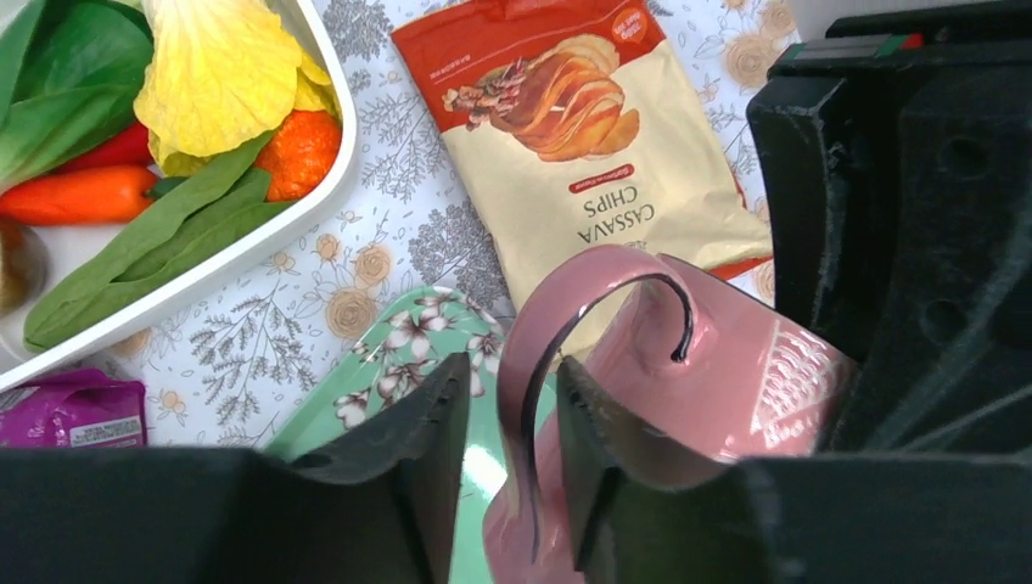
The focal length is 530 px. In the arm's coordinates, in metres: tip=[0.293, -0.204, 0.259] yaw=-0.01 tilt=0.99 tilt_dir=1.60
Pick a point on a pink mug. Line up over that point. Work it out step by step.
Pink mug: pixel (704, 361)
Spot straight below the gripper: (510, 363)
Offset right in the image ≈ 0.050 m
Offset up in the image ≈ 0.000 m
Image right, in the arm's axes = (cos(yaw), sin(yaw)) = (cos(-0.01), sin(-0.01)) = (1.000, -0.010)
Image up, in the arm's axes = (-sin(yaw), cos(yaw)) = (0.010, 1.000)
Move = offset right * image right + offset up * image up = 0.050 * (1.000, -0.010) + 0.000 * (0.010, 1.000) = (0.050, -0.001) m
Goal = tip + move = (0.293, -0.204) + (0.050, -0.001) = (0.343, -0.205) m
Distance to move = sqrt(0.050^2 + (-0.001)^2) = 0.050 m
Lined up already (within 0.02 m)? 0.050 >= 0.02, so no
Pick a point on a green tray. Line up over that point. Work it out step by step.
Green tray: pixel (431, 325)
Spot straight below the gripper: (510, 363)
Offset right in the image ≈ -0.076 m
Offset up in the image ≈ 0.026 m
Image right, in the arm's axes = (cos(yaw), sin(yaw)) = (cos(-0.01), sin(-0.01)) = (1.000, -0.010)
Image up, in the arm's axes = (-sin(yaw), cos(yaw)) = (0.010, 1.000)
Move = offset right * image right + offset up * image up = -0.076 * (1.000, -0.010) + 0.026 * (0.010, 1.000) = (-0.076, 0.027) m
Goal = tip + move = (0.293, -0.204) + (-0.076, 0.027) = (0.217, -0.177) m
Distance to move = sqrt((-0.076)^2 + 0.027^2) = 0.081 m
Lined up already (within 0.02 m)? 0.081 >= 0.02, so no
